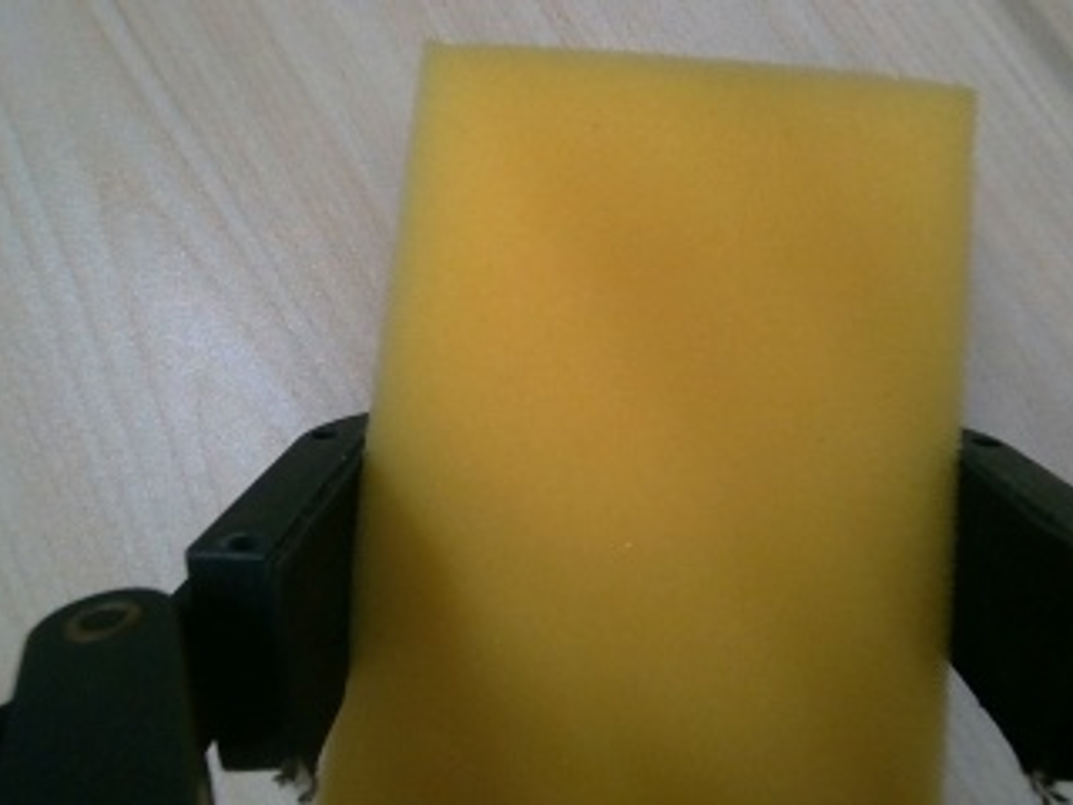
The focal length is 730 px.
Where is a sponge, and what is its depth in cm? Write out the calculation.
Position in the image: (665, 437)
Edges: (370, 422), (952, 453)
Apparent size = √((952 - 370)² + (453 - 422)²) = 583 px
Real size ≈ 6.8 cm
Distance = focal length · real size / apparent size = 730 · 6.8 / 583 = 8.5 cm
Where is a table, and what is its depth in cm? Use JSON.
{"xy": [112, 253], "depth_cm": 12.3}
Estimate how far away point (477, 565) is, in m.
0.082
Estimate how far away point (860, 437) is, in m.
0.081
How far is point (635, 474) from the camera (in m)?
0.081
